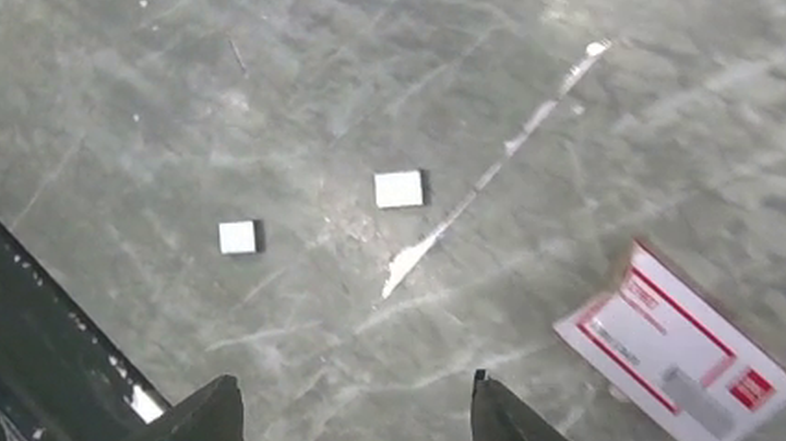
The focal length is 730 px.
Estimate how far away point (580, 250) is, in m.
0.247
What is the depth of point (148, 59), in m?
0.288
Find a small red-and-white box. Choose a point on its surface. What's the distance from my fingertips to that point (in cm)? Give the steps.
Where the fingertips would meet: at (354, 392), depth ≈ 14.9 cm
Small red-and-white box: at (676, 353), depth ≈ 23.0 cm
Ahead = object depth - fingertip depth = 23.0 - 14.9 = 8.1 cm
Right of the fingertips ≈ 9.9 cm
Down from the fingertips ≈ -0.2 cm
Total distance = √(ahead² + right² + down²) = √(8.1² + 9.9² + (-0.2)²) = 12.8 cm
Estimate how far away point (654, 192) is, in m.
0.237
